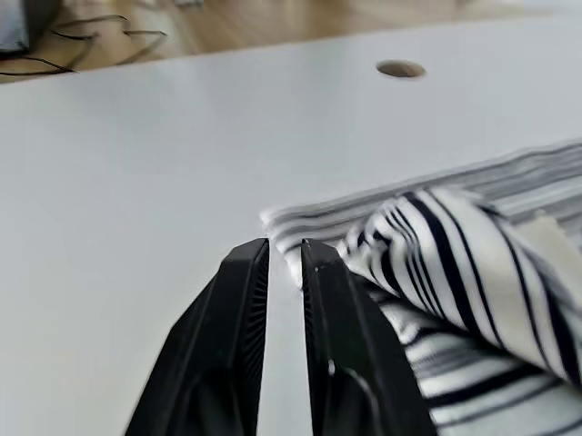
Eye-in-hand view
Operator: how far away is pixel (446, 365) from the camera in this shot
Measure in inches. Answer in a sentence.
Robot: The camera is 4.1 inches from pixel (446, 365).
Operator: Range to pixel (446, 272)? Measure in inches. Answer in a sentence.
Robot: I'd estimate 4.3 inches.
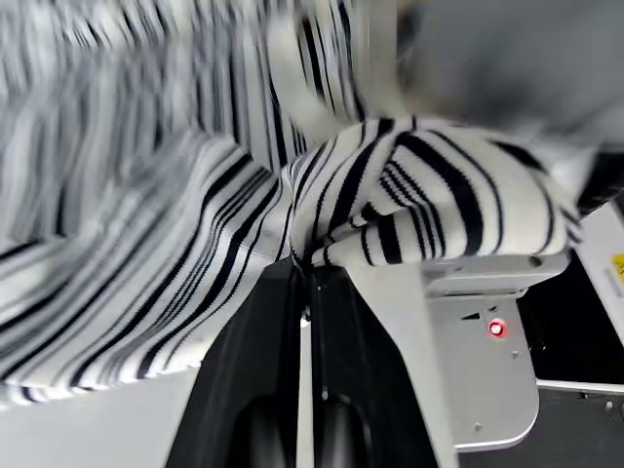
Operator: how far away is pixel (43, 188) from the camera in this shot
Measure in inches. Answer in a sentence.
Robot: The camera is 6.3 inches from pixel (43, 188).
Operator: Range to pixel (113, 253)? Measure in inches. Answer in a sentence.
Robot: I'd estimate 5.3 inches.
